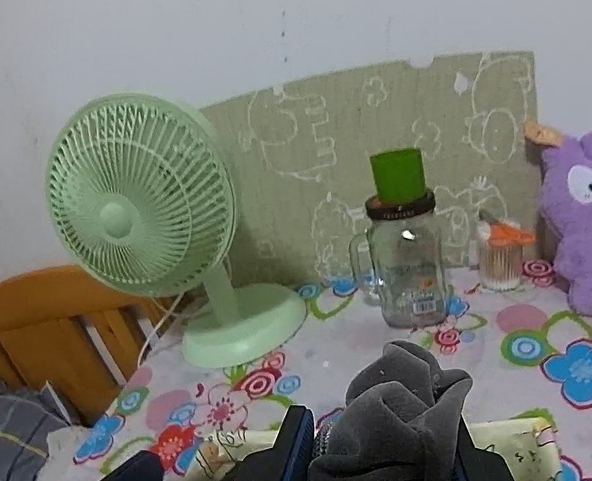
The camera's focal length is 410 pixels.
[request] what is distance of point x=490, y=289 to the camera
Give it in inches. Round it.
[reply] 18
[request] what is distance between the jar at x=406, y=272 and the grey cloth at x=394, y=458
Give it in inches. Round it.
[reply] 13
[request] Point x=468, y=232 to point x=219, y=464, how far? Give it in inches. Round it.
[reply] 17
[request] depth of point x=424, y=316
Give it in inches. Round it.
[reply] 16
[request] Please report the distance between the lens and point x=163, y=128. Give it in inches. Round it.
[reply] 13
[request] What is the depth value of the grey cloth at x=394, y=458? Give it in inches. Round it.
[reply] 3
